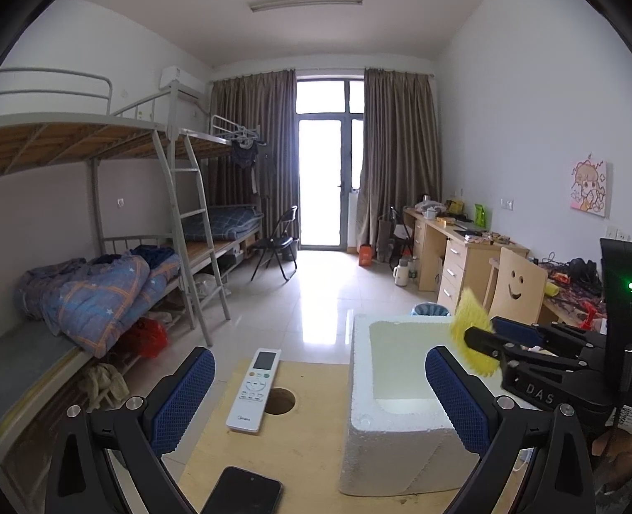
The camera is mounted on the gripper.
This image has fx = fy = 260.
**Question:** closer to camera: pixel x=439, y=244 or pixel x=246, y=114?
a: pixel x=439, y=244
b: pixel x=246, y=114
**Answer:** a

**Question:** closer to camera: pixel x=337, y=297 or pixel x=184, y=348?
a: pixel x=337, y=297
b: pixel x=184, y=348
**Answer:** b

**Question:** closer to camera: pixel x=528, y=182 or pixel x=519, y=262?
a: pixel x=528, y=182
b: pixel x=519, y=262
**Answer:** b

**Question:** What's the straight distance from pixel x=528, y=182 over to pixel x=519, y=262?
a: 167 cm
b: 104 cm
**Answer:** b

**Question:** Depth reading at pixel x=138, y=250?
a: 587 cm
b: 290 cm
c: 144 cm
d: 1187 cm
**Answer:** c

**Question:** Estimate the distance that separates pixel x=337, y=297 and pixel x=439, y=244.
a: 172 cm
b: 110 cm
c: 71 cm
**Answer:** b

